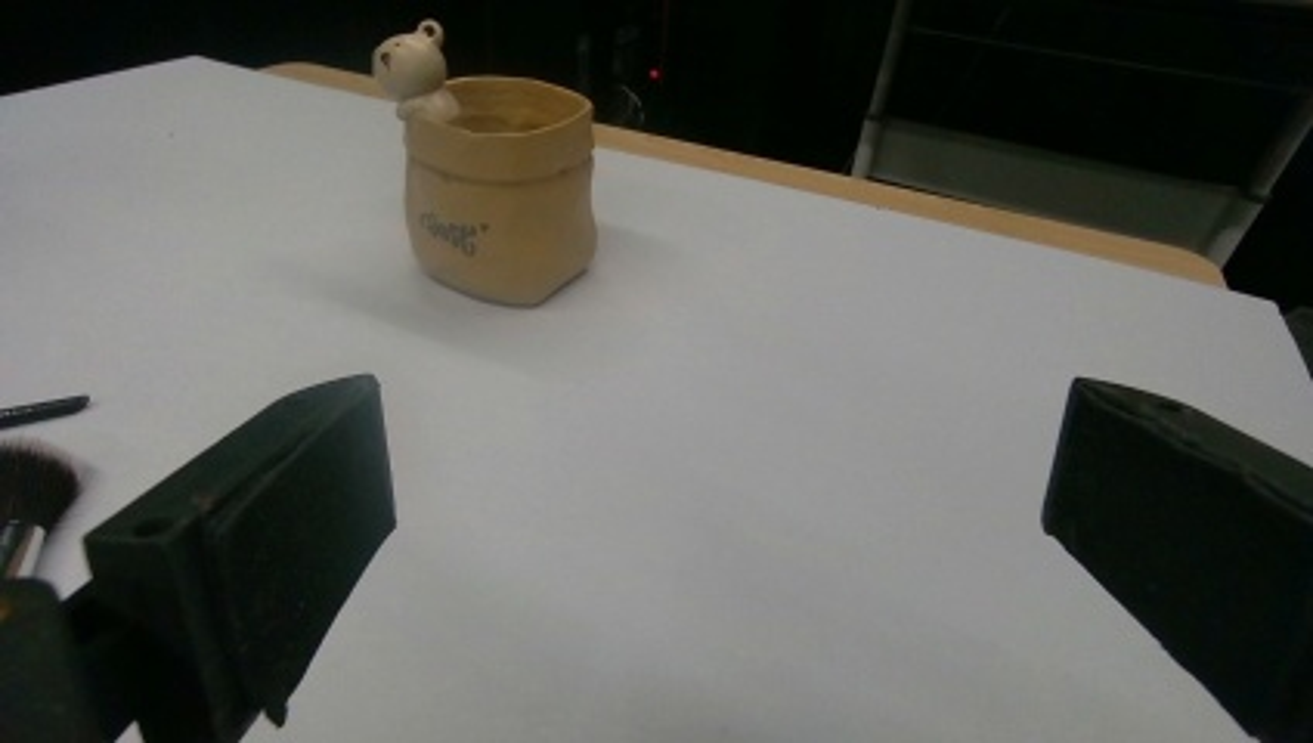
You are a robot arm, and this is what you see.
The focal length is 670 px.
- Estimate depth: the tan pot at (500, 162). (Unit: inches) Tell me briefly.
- From the viewpoint of this photo, the tan pot at (500, 162) is 9.9in away.
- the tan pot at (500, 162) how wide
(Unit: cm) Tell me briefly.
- The span of the tan pot at (500, 162) from edge to edge is 7.6cm.
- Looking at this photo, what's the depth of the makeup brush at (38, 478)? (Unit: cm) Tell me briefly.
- The makeup brush at (38, 478) is at a depth of 19.2cm.
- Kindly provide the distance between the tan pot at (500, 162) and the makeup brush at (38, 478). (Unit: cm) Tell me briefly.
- The distance separating the tan pot at (500, 162) and the makeup brush at (38, 478) is roughly 17.3cm.
